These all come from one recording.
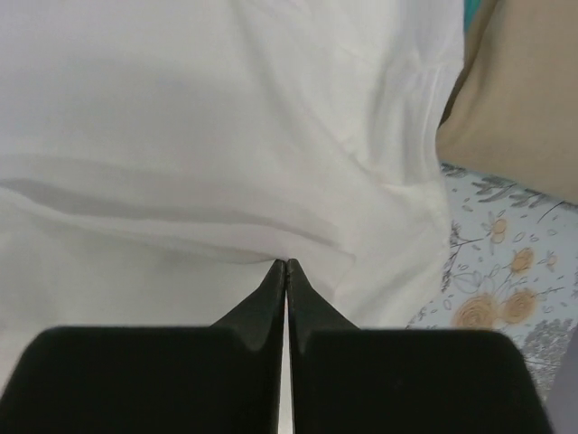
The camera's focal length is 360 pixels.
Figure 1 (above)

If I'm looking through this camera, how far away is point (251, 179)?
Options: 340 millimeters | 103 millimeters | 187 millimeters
187 millimeters
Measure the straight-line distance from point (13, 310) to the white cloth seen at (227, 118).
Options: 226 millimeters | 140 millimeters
140 millimeters
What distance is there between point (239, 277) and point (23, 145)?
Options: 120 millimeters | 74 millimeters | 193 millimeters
120 millimeters
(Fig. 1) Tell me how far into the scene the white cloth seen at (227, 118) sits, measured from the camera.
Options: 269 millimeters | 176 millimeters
176 millimeters
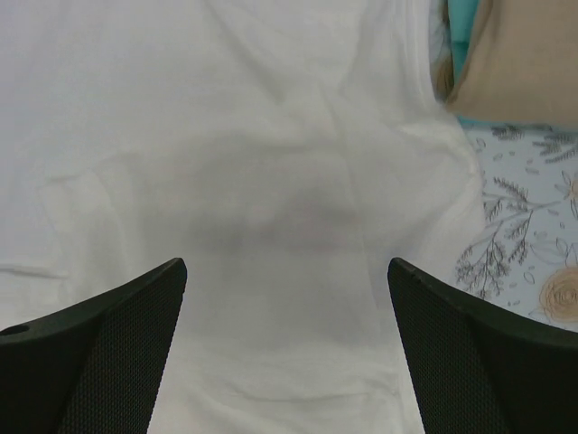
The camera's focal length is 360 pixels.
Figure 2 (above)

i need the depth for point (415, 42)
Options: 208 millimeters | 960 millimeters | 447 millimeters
208 millimeters
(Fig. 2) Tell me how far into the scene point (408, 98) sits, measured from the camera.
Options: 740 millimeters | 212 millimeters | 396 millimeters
212 millimeters
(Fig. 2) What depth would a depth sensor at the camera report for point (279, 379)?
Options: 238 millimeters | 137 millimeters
238 millimeters
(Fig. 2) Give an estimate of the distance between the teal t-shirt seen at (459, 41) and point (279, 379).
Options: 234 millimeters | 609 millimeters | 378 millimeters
234 millimeters
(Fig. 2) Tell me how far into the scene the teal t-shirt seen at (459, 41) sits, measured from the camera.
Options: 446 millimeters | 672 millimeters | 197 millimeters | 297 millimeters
197 millimeters
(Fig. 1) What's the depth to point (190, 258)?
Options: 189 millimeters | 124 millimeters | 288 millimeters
189 millimeters
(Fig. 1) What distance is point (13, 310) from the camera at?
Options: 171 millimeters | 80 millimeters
171 millimeters
